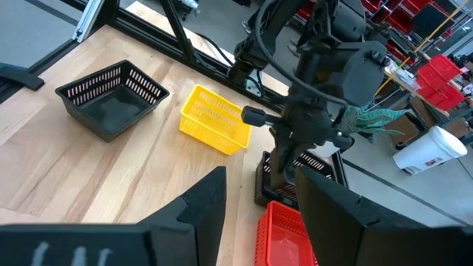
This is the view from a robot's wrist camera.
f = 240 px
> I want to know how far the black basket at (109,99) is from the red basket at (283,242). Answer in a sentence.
The vector from the black basket at (109,99) to the red basket at (283,242) has a length of 0.430 meters.
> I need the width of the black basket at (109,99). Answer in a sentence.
The real width of the black basket at (109,99) is roughly 0.150 meters.
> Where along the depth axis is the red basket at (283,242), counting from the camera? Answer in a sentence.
The red basket at (283,242) appears at a camera distance of 0.449 meters.
